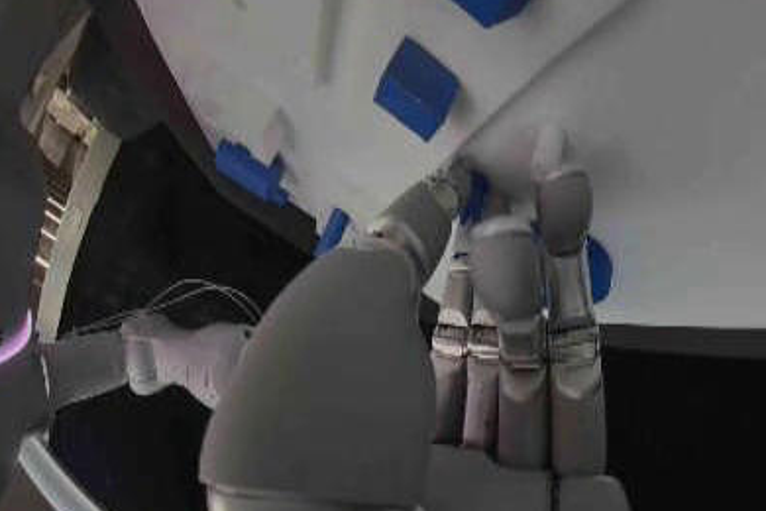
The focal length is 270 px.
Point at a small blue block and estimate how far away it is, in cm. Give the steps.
Pixel: (415, 89)
Edges: (388, 65), (446, 112)
Span in the image = sqrt((446 - 388)^2 + (112 - 65)^2) = 75 px
True span ≈ 2.0 cm
Depth = focal length * true span / span in the image = 270 * 2.0 / 75 = 7.2 cm
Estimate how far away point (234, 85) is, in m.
0.127
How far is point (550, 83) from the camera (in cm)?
6.7
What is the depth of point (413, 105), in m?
0.071
